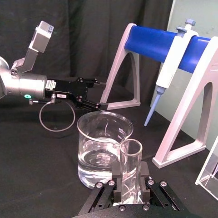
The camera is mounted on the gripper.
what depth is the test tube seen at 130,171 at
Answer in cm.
13.3 centimeters

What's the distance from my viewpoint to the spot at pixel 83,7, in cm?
76.1 centimeters

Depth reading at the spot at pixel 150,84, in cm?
102.9 centimeters

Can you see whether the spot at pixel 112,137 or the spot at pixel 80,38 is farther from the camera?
the spot at pixel 80,38

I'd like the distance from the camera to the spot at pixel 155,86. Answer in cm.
104.5 centimeters

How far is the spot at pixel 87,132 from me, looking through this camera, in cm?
33.1 centimeters

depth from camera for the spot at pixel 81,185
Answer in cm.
33.4 centimeters

